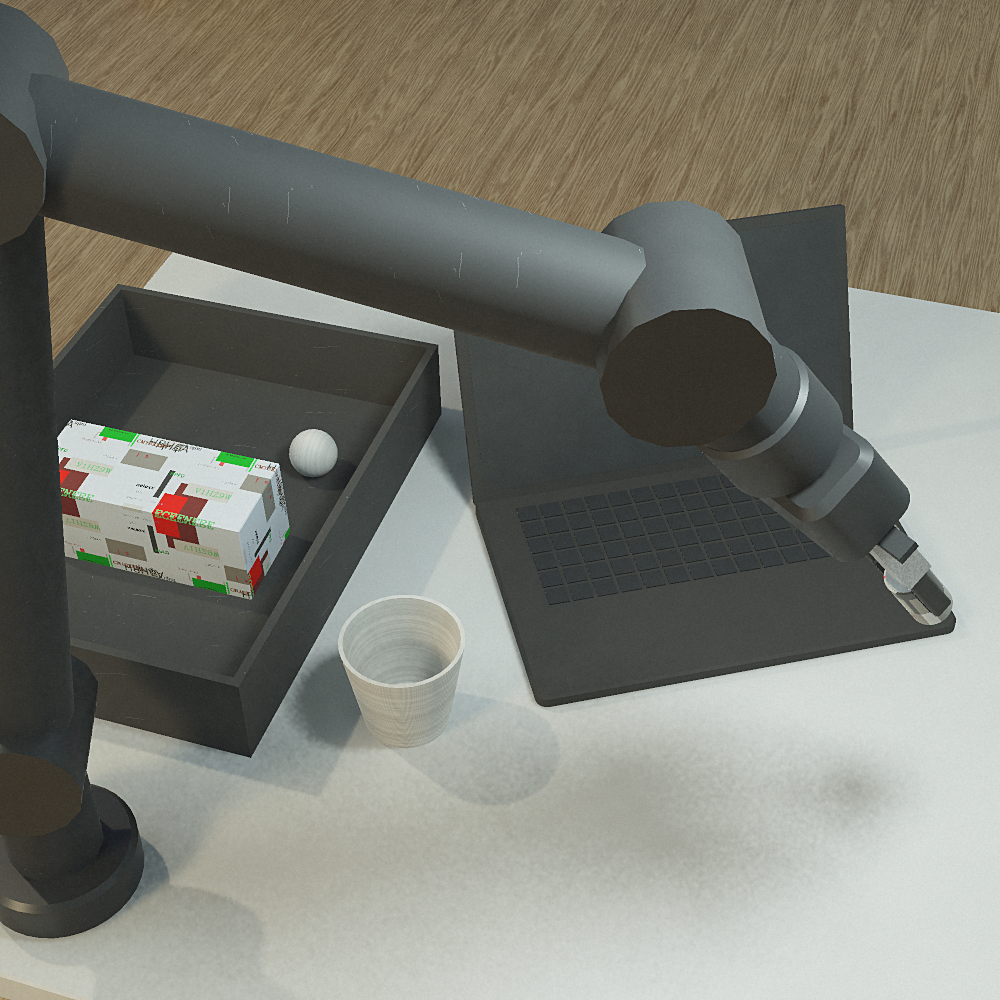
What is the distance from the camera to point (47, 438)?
0.882m

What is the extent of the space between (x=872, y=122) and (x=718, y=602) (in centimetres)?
212.1

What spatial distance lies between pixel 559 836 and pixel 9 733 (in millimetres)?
374

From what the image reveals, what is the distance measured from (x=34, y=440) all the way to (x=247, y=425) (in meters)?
0.615

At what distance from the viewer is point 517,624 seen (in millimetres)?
1294

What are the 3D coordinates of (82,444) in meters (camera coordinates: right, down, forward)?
(-0.327, -0.043, 1.350)

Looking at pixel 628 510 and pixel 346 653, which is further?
pixel 628 510

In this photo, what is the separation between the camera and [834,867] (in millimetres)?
1143

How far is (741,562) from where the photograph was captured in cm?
133.9

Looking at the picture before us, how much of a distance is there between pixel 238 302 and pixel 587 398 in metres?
0.410

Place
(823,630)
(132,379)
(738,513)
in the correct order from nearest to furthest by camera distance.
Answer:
1. (823,630)
2. (738,513)
3. (132,379)

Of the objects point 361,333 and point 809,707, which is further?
point 361,333

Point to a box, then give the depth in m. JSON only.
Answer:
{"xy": [170, 508], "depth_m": 1.297}

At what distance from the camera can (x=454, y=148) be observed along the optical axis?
3161 millimetres

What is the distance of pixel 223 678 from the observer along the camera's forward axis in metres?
1.174

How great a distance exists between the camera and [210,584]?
1.333 metres

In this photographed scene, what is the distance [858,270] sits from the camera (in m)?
2.857

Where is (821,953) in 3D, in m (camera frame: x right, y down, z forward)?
(0.204, 0.288, 1.095)
